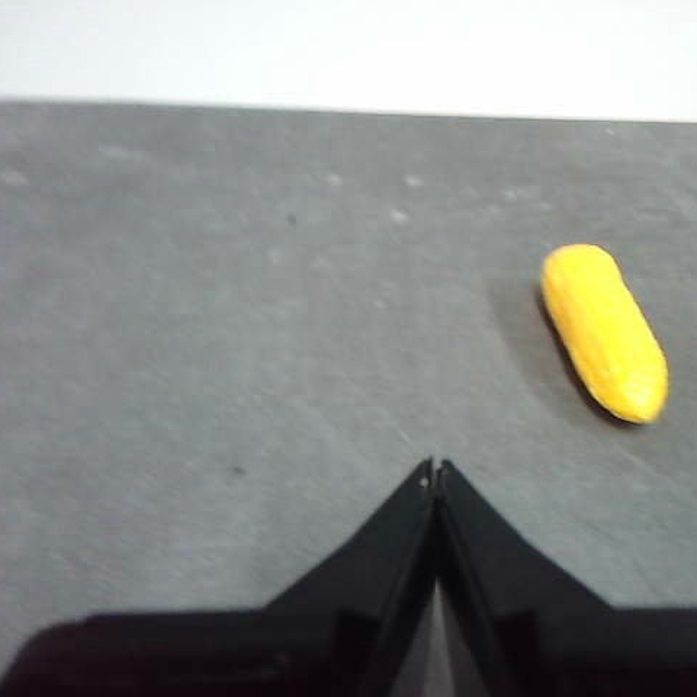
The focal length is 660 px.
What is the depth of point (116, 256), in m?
0.398
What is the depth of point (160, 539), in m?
0.238
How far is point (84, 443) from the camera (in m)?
0.272
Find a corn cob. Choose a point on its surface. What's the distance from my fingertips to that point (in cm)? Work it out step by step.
Where the fingertips would meet: pixel (434, 482), depth: about 13.3 cm
Corn cob: pixel (606, 331), depth: about 31.5 cm
Ahead = object depth - fingertip depth = 31.5 - 13.3 = 18.2 cm
Right of the fingertips: about 8.2 cm
Down from the fingertips: about -3.5 cm
Straight-line distance = sqrt(ahead^2 + right^2 + down^2) = sqrt(18.2^2 + 8.2^2 + (-3.5)^2) = 20.3 cm
